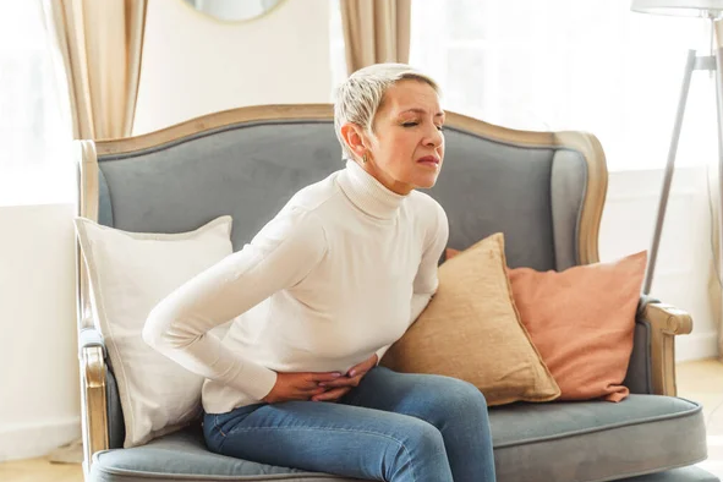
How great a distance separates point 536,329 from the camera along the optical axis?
2.50m

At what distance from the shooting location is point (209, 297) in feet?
6.15

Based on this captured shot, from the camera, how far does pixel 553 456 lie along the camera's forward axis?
2.13 metres

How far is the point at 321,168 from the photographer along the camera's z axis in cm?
259

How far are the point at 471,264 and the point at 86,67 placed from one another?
4.54 ft

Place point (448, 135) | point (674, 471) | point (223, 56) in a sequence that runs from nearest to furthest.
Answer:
1. point (674, 471)
2. point (448, 135)
3. point (223, 56)

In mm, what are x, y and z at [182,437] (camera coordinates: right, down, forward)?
(-376, 414, 2149)

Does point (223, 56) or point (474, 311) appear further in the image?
point (223, 56)

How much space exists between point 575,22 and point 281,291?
2587 millimetres

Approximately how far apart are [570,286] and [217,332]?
896mm

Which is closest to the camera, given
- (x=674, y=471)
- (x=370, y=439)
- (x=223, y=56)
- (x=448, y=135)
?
(x=370, y=439)

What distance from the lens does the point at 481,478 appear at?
6.33 ft

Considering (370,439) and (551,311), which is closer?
(370,439)

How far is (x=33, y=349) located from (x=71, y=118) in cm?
75

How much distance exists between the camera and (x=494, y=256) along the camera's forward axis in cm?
255

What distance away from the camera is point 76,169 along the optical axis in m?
2.43

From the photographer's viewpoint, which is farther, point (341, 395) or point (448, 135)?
point (448, 135)

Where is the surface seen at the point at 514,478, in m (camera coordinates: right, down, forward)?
(0.32, 0.49, 2.10)

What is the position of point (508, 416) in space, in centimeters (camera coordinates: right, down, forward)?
(32, 39, 225)

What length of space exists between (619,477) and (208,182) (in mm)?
1177

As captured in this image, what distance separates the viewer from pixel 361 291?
6.61 ft

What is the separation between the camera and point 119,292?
220 centimetres

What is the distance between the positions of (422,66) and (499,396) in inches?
75.1
